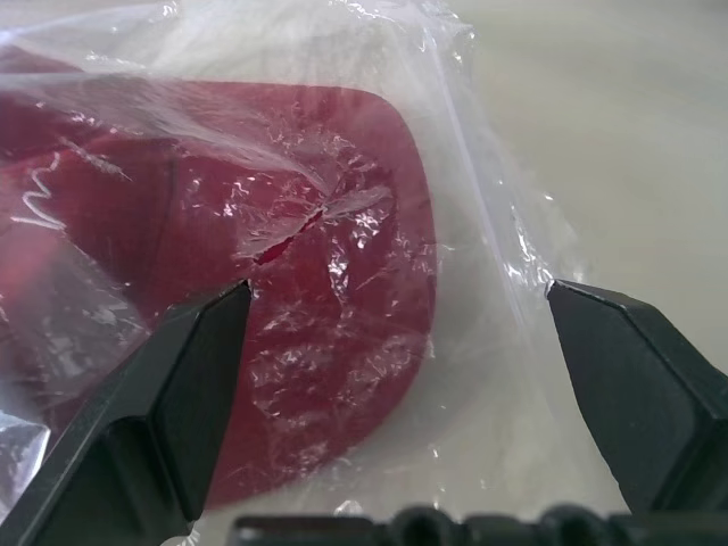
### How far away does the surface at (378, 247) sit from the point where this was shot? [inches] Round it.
5in

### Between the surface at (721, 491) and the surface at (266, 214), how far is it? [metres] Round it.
0.11m

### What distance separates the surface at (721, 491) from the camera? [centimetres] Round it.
6cm

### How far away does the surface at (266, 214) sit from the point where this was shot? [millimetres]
119mm

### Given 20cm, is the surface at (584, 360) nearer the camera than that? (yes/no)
yes

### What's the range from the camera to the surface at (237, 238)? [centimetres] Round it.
11cm

